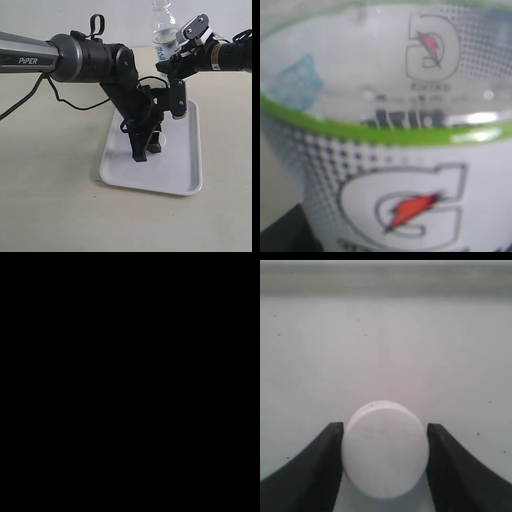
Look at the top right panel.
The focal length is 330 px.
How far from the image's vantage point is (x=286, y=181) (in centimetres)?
22.2

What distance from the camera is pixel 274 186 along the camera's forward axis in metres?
0.220

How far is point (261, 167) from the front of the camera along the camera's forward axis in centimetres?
22.9

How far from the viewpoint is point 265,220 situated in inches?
8.03
